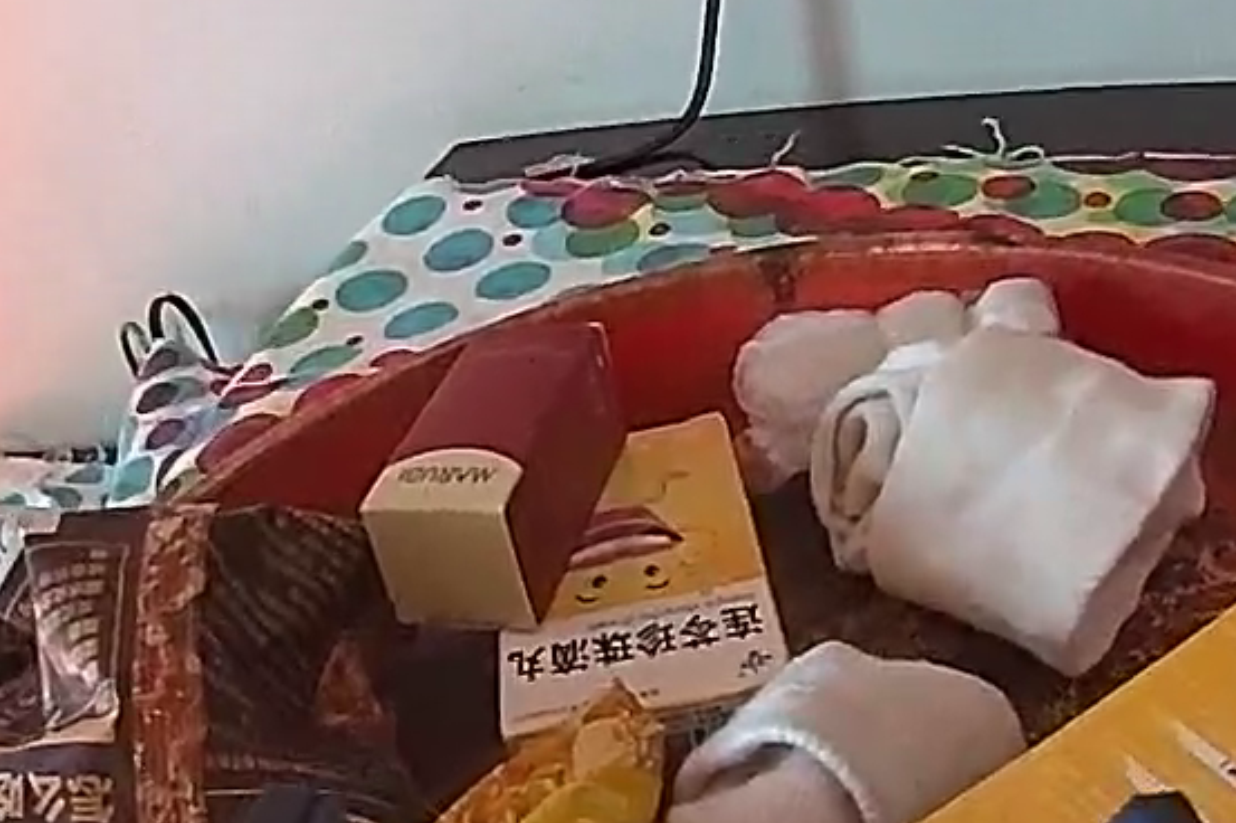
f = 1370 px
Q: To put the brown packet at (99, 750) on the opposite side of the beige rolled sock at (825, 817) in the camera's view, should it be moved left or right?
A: right
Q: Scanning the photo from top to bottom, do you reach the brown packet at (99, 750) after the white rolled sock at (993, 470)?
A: yes
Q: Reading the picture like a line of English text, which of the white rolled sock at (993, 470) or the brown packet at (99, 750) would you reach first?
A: the brown packet
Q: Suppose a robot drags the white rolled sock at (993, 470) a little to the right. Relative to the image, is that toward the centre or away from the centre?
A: away from the centre
